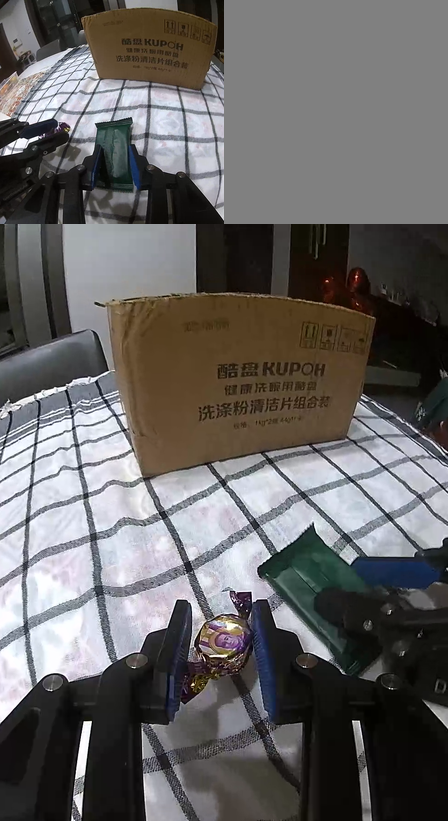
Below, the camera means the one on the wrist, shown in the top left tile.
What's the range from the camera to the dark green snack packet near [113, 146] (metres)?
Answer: The camera is 0.118 metres from the dark green snack packet near [113, 146].
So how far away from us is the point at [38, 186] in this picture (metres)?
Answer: The point at [38, 186] sits about 0.047 metres away.
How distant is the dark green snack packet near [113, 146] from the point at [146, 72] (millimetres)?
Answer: Around 151 millimetres.
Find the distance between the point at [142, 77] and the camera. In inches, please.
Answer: Depth: 7.9 inches.
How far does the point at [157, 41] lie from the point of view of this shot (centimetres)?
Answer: The depth is 13.1 centimetres.
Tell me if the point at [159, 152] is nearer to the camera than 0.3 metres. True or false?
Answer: true
